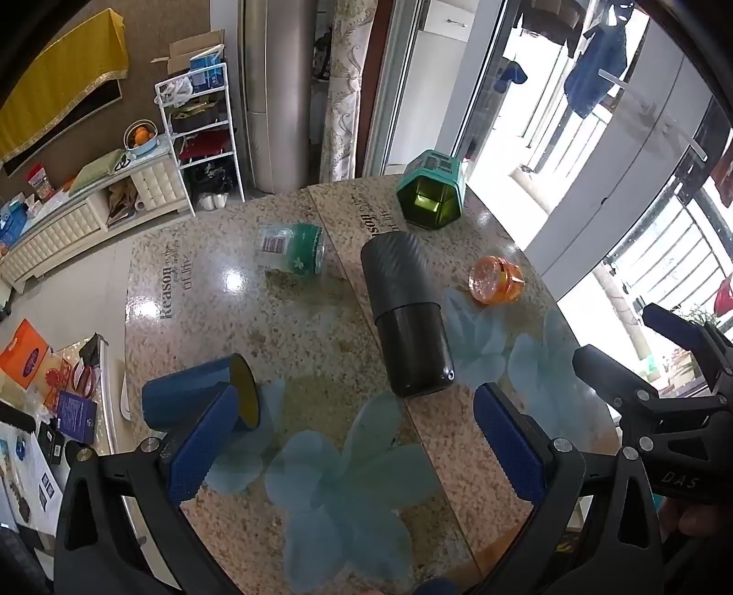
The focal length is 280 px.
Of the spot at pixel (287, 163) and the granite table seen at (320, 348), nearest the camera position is the granite table seen at (320, 348).
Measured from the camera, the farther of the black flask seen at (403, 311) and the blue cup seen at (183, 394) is the black flask.
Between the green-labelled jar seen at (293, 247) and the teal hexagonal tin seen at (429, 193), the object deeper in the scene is the teal hexagonal tin.
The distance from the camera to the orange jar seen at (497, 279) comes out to 33 cm.
